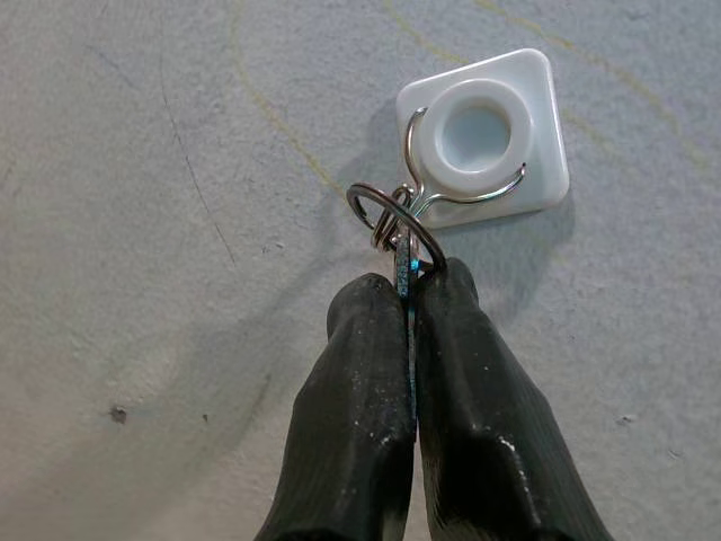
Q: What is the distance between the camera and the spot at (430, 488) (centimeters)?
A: Its depth is about 6.7 centimeters.
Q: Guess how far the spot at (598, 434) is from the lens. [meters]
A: 0.114 meters from the camera.
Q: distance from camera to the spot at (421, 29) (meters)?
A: 0.127 meters.
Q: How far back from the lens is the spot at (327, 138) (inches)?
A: Roughly 5.5 inches from the viewpoint.
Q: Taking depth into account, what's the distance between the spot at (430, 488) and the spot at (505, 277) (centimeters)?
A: About 6.6 centimeters, straight-line.
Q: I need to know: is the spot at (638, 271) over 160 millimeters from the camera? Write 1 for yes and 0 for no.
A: 0
